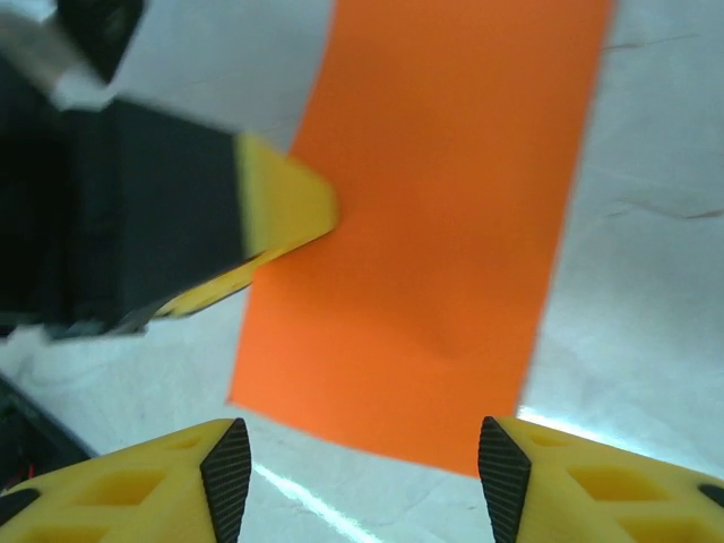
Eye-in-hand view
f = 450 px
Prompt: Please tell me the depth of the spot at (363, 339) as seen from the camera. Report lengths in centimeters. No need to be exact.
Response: 18

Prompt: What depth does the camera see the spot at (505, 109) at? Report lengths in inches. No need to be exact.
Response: 6

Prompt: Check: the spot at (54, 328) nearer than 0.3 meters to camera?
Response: Yes

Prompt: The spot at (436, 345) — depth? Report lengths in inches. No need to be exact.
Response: 7

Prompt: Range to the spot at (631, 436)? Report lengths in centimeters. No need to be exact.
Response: 14

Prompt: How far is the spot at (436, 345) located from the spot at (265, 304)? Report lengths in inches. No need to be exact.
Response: 3

